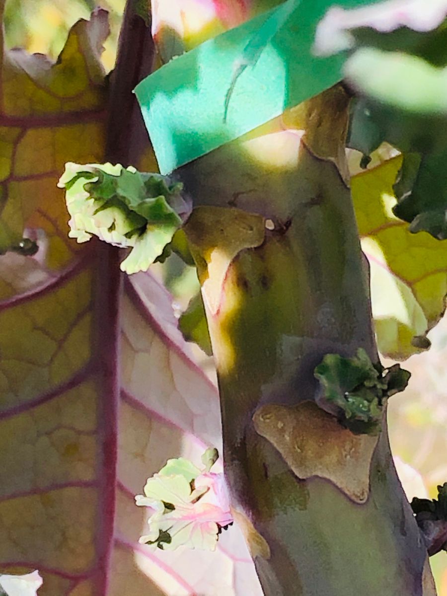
How far is the spot at pixel (323, 217) from me, looking through this camera? A rough figure will do. 24 cm.
Is the gap between the camera and the leaf rosette @ (123, 209) smaller than 10 cm? Answer yes or no. No.
What's the camera's distance to the spot at pixel (298, 428)? A rough figure will do. 24 cm.
What is the depth value of the spot at pixel (305, 242)? A rough figure will do. 24 cm.
What is the distance between the camera and the spot at pixel (271, 413)? A rough figure will do. 24 cm.
Please determine how far apart the spot at pixel (323, 217) and the leaf rosette @ (123, 209) are. A rough figure will do. 5 cm.
